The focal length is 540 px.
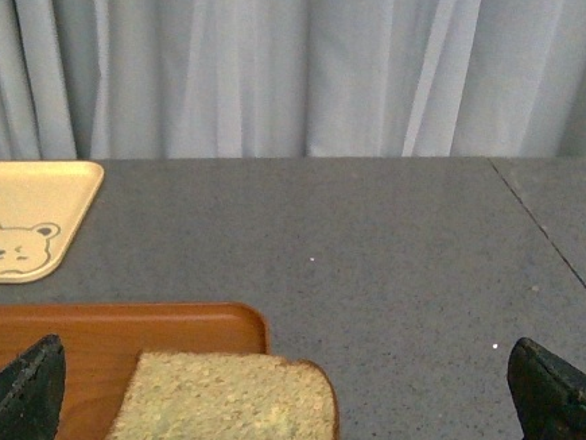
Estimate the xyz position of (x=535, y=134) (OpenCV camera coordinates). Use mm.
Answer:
(308, -109, 715)

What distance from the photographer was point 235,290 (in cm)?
47.8

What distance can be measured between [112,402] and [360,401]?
175 mm

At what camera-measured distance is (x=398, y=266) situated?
51.8cm

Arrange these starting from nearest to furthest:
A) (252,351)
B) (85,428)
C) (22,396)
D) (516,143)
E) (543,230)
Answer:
(22,396) → (85,428) → (252,351) → (543,230) → (516,143)

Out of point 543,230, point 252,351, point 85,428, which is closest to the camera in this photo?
point 85,428

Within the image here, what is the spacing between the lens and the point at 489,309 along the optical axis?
1.551ft

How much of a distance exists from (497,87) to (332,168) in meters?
0.213

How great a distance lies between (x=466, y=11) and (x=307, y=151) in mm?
240

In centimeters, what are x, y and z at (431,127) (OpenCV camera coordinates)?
(16.9, -11.3, 68.1)

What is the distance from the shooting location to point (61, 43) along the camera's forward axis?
0.615 metres

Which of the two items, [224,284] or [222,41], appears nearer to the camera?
[224,284]

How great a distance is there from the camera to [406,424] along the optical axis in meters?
0.369

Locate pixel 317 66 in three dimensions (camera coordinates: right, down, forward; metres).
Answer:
(0.027, -0.178, 0.634)

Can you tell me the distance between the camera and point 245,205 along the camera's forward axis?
0.601 m

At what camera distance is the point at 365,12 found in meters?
0.582

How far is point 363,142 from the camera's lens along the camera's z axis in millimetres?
688

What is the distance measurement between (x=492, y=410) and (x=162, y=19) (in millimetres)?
505

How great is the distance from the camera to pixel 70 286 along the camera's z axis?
47.3cm

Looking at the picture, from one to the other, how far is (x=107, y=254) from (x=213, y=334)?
15.9cm

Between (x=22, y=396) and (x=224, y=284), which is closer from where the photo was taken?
(x=22, y=396)

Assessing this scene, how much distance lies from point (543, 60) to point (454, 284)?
304 mm

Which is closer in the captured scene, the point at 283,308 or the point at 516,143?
the point at 283,308
